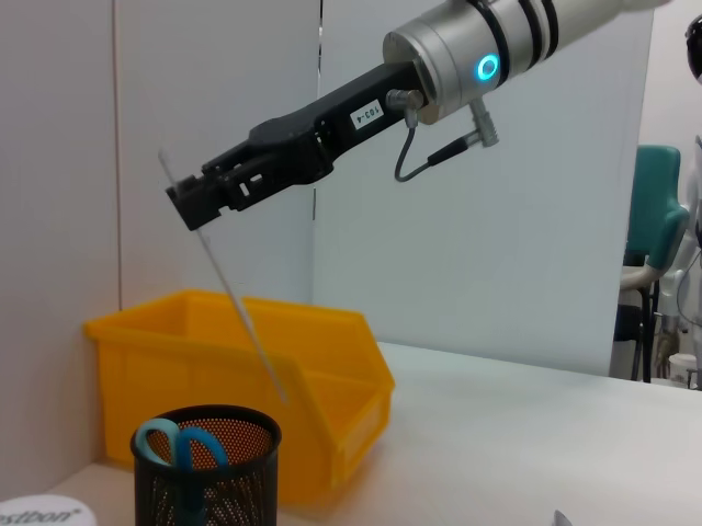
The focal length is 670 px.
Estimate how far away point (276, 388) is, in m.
0.48
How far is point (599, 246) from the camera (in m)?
0.82
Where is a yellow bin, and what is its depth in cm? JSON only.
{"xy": [177, 351], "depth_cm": 49.9}
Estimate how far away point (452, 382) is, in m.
0.78
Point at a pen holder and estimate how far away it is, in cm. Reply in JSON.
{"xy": [235, 493], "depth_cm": 35.2}
